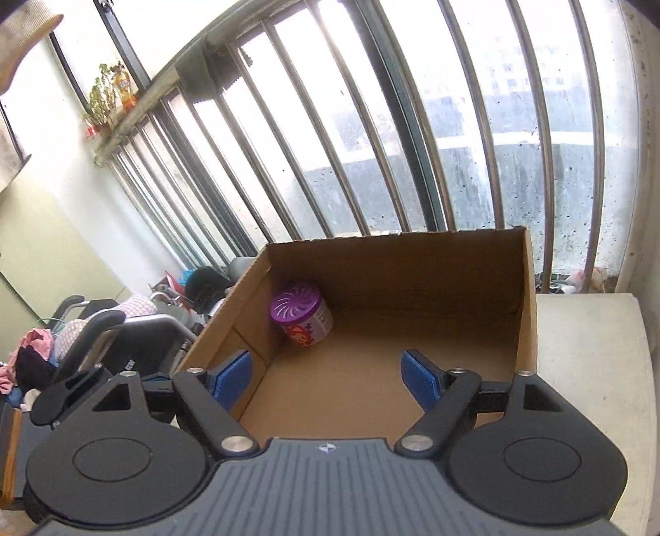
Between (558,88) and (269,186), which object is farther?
(269,186)

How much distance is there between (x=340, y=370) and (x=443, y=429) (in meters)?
0.248

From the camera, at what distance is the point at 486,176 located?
1.760 feet

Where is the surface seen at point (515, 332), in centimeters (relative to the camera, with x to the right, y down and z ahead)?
(17.1, 4.8, 24.5)

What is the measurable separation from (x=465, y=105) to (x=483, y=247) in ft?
1.244

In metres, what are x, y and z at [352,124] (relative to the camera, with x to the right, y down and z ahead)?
(0.045, -0.320, 0.575)

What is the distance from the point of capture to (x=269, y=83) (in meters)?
0.563

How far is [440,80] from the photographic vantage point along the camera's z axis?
0.436 meters

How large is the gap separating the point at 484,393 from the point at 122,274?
4.913 ft

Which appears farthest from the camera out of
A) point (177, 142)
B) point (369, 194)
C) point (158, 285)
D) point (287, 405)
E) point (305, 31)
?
point (158, 285)

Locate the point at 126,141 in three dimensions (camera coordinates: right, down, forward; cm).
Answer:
(-78.1, -53.4, 90.1)

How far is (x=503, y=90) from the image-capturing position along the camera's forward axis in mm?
384

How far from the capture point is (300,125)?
24.31 inches

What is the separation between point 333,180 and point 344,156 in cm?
7.1

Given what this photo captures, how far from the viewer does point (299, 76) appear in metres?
0.520

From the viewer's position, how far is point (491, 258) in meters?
0.232

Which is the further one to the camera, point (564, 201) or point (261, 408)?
point (564, 201)

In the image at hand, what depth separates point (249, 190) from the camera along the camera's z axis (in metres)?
0.847

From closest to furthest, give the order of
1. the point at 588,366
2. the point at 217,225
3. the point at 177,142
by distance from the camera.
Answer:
1. the point at 588,366
2. the point at 177,142
3. the point at 217,225

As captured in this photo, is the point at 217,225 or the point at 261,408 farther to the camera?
the point at 217,225

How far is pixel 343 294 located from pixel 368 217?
431 mm

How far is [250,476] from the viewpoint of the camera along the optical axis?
4.7 cm

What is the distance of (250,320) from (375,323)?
0.136m
